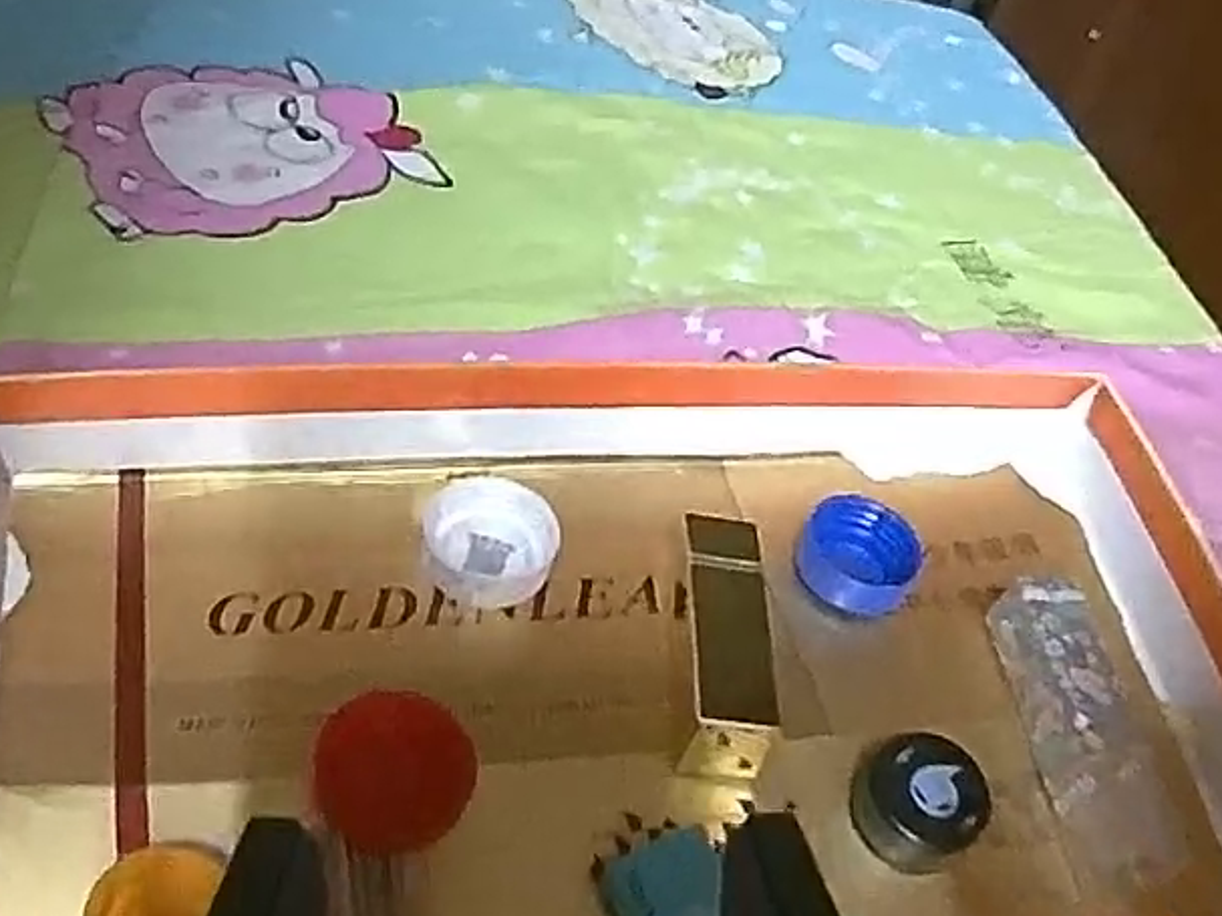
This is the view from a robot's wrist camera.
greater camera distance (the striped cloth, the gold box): the striped cloth
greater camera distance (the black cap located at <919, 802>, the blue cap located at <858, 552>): the blue cap
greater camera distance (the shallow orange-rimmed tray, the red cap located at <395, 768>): the shallow orange-rimmed tray
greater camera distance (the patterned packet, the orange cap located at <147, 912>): the patterned packet
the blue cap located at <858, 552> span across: 0.031 meters
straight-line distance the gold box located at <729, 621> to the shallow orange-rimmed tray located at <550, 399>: 0.070 meters
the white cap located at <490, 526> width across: 0.031 meters
